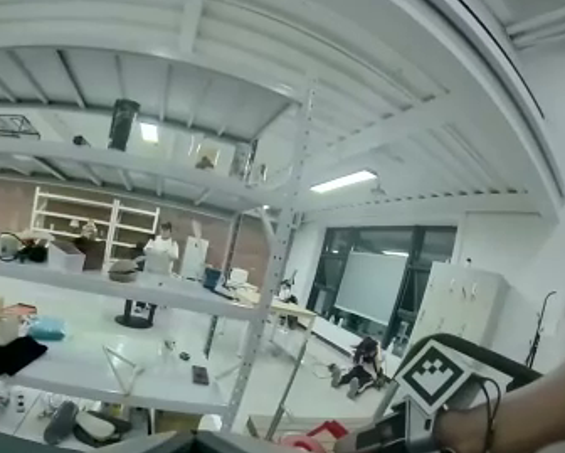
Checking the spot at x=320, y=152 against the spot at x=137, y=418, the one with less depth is the spot at x=137, y=418.
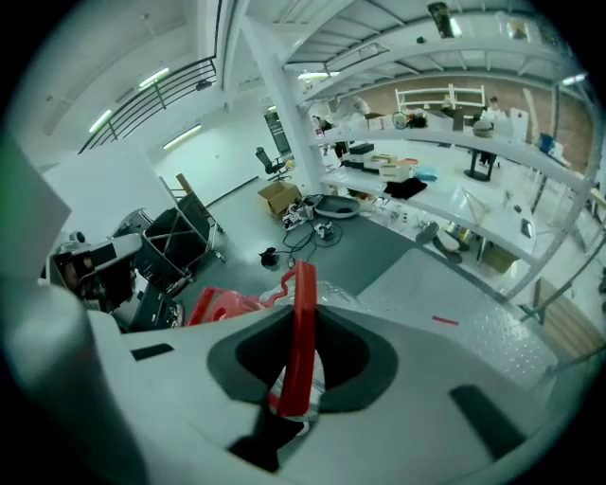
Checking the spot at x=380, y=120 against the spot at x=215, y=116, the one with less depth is the spot at x=380, y=120.
